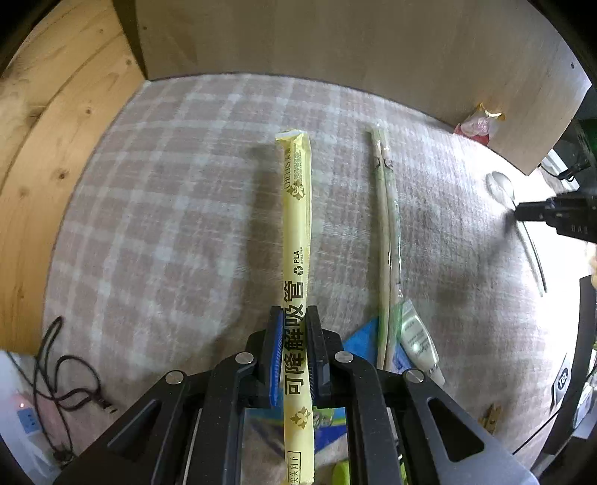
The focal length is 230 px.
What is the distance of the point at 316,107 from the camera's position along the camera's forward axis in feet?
0.536

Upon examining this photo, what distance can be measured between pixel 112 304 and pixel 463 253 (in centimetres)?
25.3

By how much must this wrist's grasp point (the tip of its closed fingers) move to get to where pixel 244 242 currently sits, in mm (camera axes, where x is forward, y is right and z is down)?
(0, -29, -41)

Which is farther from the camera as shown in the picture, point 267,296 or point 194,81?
point 194,81

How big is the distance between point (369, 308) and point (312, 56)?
0.711 feet

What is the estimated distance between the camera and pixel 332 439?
97 millimetres

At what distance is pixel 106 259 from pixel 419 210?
226mm

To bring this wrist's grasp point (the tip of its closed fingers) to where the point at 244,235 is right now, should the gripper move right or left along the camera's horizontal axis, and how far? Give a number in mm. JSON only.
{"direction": "left", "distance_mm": 29}

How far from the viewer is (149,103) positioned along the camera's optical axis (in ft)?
0.530

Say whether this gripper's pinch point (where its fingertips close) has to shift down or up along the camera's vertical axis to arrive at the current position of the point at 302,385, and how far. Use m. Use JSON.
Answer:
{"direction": "down", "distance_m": 0.026}

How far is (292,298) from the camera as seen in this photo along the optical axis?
10.9 cm

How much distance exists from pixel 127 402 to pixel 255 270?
13.1cm

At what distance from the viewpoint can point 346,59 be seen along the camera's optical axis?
5.90 inches

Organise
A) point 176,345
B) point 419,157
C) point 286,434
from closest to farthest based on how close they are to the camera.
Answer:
point 286,434, point 176,345, point 419,157

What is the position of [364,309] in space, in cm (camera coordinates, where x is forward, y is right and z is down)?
(12.3, 3.9, 3.2)

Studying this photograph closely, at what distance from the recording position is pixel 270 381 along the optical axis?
0.065 metres

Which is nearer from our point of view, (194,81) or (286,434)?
(286,434)

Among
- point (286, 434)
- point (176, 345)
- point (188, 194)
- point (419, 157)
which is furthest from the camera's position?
point (419, 157)

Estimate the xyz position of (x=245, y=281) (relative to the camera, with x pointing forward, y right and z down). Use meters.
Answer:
(0.125, -0.028, 0.016)

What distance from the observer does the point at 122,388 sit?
10.0 centimetres

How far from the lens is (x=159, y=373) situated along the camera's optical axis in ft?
0.350

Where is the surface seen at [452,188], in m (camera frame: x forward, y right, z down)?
(0.152, 0.131, -0.054)

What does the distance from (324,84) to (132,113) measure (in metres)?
0.197

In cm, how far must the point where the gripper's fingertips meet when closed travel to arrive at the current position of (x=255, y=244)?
4.6

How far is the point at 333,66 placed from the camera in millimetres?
160

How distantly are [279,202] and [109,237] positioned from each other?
0.417 feet

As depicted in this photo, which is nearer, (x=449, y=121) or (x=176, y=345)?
(x=176, y=345)
